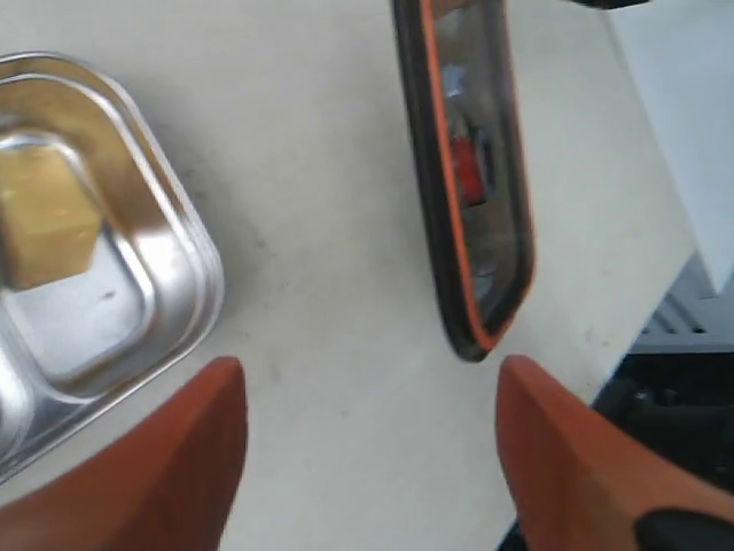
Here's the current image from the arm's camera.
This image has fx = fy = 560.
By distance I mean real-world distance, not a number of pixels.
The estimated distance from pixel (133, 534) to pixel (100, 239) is 26.7 cm.
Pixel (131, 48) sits 34.1 cm from the camera.
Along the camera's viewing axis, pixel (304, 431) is 35.6 cm out.
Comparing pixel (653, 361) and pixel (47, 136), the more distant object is pixel (653, 361).
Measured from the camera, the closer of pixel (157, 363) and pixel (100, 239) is pixel (157, 363).
